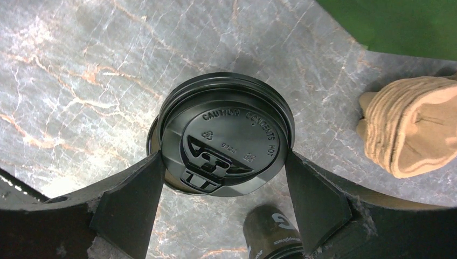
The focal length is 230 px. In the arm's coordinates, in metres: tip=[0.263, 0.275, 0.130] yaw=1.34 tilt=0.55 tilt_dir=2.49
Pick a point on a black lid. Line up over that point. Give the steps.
Black lid: at (224, 133)
Going straight down, the gripper lands at: (224, 156)
Error right in the picture ≈ -0.003 m
Error up in the picture ≈ 0.021 m
Picture right, in the arm's axes = (cos(yaw), sin(yaw)) = (cos(1.34), sin(1.34)) = (0.229, 0.973)
Picture up, in the arm's axes = (-sin(yaw), cos(yaw)) = (-0.973, 0.229)
Move = error right · picture right + error up · picture up = -0.003 · (0.229, 0.973) + 0.021 · (-0.973, 0.229) = (-0.021, 0.002) m
New position = tip + move = (0.263, 0.275) + (-0.021, 0.002) = (0.242, 0.277) m
Length of the move = √((-0.021)² + 0.002²) = 0.021 m
Lined up before moving (within 0.02 m)? 0.021 ≥ 0.02, so no
